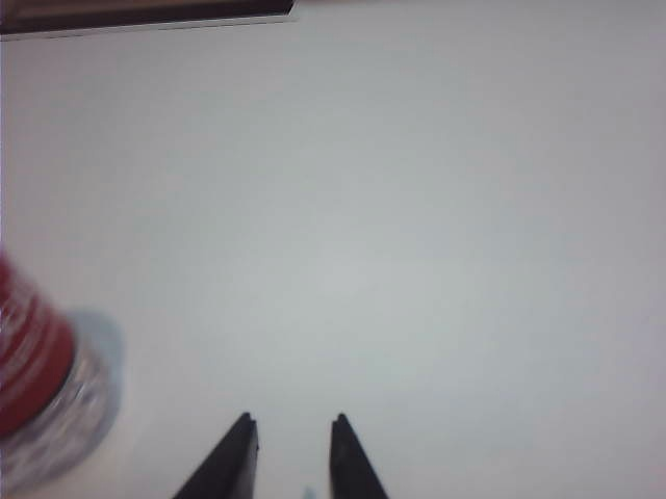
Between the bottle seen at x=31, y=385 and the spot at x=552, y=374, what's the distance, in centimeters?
18.6 centimeters.
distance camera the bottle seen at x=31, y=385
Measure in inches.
6.0 inches.
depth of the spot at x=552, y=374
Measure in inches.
7.4 inches.
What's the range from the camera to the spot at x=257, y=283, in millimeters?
240 millimeters.
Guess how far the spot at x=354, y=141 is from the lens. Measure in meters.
0.320 meters.
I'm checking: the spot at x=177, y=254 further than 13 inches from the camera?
No.
